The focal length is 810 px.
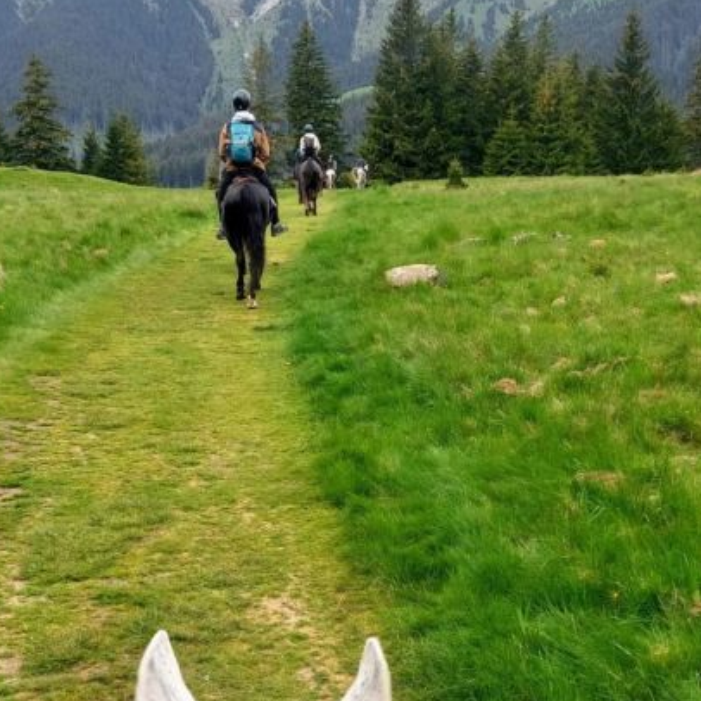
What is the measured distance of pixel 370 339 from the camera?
10.8m

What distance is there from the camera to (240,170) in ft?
47.3

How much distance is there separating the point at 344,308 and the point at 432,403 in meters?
4.85

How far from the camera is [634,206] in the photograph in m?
18.4

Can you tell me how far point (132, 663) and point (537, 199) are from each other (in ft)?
62.8

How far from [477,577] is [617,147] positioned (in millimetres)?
69928

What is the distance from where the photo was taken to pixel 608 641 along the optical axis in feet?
14.1

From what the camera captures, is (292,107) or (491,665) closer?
(491,665)

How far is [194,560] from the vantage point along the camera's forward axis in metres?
6.03

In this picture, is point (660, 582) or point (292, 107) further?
point (292, 107)

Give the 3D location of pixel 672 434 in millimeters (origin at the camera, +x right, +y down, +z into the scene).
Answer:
(2703, 705, 6735)

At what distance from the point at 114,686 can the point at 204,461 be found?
3350mm

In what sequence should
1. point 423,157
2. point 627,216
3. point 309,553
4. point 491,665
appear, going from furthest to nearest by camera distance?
point 423,157, point 627,216, point 309,553, point 491,665

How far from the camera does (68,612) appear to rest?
5336 mm

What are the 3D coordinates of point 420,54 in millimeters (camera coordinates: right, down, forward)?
(5836, -24392, 69828)

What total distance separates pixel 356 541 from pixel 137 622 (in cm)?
177

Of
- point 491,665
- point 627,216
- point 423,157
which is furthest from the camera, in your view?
point 423,157

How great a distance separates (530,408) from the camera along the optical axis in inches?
295

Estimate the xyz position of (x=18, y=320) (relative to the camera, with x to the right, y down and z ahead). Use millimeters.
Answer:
(-4900, -427, 12161)

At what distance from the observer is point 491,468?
6.61m

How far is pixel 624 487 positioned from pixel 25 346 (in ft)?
27.9

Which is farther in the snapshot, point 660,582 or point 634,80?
point 634,80

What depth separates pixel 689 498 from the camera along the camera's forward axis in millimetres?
5392
